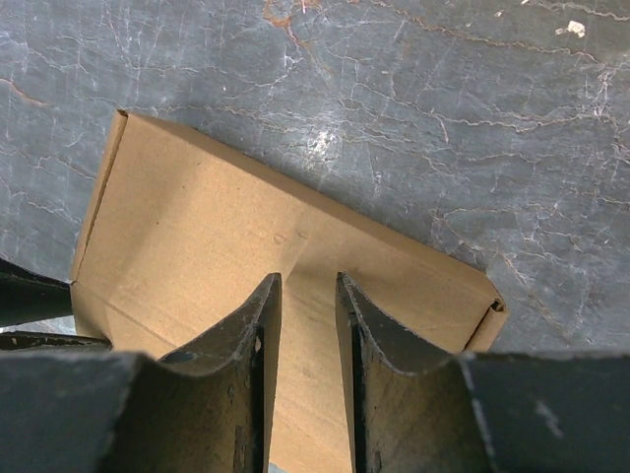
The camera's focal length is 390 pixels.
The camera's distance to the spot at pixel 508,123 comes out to one hundred seventy-three millimetres.
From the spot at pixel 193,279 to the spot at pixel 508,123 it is one hundred fifty-eight millimetres.
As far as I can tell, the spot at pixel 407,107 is one hundred eighty-five millimetres from the camera.
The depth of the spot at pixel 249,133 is two hundred ten millimetres.
